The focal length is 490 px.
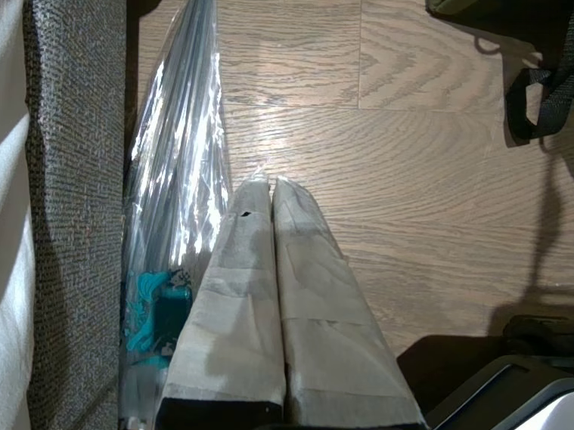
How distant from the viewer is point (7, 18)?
220 millimetres

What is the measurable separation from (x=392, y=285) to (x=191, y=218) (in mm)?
258

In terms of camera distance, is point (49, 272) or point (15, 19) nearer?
point (15, 19)

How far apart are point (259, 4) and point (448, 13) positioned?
0.221 meters

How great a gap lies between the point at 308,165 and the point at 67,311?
363 millimetres

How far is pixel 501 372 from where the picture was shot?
1.501 feet

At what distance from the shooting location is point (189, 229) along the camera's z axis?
1.716 feet

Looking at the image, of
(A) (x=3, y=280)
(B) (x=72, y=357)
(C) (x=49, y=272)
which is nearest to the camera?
(A) (x=3, y=280)

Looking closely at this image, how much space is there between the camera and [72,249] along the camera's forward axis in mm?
307

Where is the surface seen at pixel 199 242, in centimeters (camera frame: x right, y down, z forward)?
(-9.6, 3.0, 52.5)

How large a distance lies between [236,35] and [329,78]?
12.3 centimetres

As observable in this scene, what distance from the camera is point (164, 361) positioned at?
492 millimetres

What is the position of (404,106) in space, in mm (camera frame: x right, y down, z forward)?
(137, -130, 612)

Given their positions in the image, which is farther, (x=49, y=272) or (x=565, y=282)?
(x=565, y=282)

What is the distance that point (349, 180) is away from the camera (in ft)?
1.996

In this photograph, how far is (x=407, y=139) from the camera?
0.613 meters

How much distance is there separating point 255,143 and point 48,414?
0.392 metres

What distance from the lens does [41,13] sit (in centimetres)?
26.2

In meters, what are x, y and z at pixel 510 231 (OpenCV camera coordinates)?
(0.263, 0.020, 0.627)

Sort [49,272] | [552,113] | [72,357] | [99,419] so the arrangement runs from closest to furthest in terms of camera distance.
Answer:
[49,272]
[72,357]
[99,419]
[552,113]

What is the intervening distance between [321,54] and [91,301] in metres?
0.402

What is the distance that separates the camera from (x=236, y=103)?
593 mm

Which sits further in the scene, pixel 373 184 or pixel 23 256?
pixel 373 184
